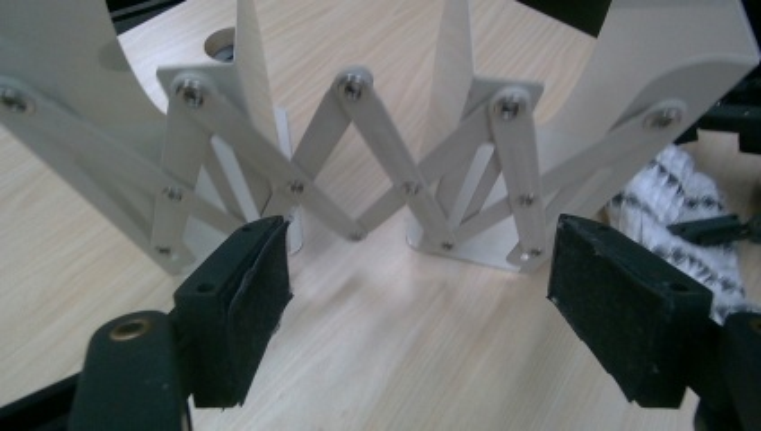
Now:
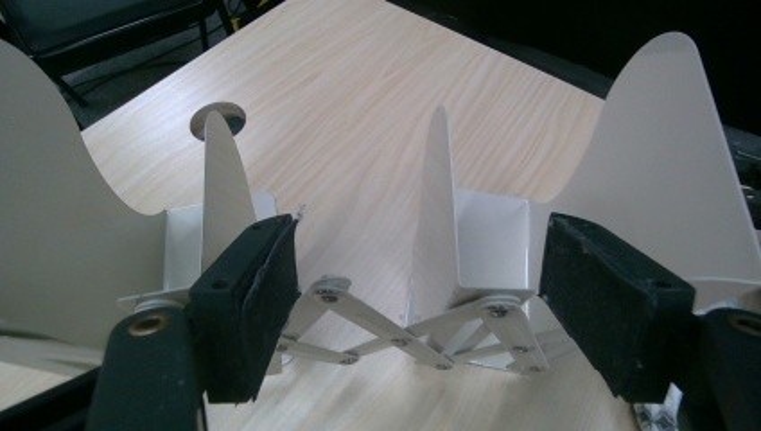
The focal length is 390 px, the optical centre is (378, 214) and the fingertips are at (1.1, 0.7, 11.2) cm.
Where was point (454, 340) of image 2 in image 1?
[462, 195]
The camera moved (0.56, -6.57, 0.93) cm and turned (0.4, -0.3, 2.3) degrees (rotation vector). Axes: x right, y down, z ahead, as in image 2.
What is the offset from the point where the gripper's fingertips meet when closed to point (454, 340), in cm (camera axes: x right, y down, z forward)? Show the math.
In image 1: (462, 195)
Lens distortion: small
Corrected for the turn = (462, 195) rotated by (-0.4, 0.3, -2.3) degrees = (463, 194)
Disparity in y = 194 - 340 = -146 px
Pixels from centre = 194 - 214 = -20 px
Depth = (focal length * move down - pixels from centre * move ahead) / disparity = (390 * (-6.57) - (-20) * 0.93) / (-146) = (-2562.3 - (-18.6)) / (-146) = -2543.7 / (-146) = 17.4 cm
Right of the camera = (x - centre x) * depth / focal length = (454 - 378) * 17.4 / 390 = 3.4 cm
Down from the camera = (y - centre y) * depth / focal length = (340 - 214) * 17.4 / 390 = 5.6 cm
Offset = (right, down, depth) - fingertips = (3.4, 5.6, 17.4) - (1.1, 0.7, 11.2) = (2.3, 4.9, 6.2) cm
Would closing now pinch that exact spot? no
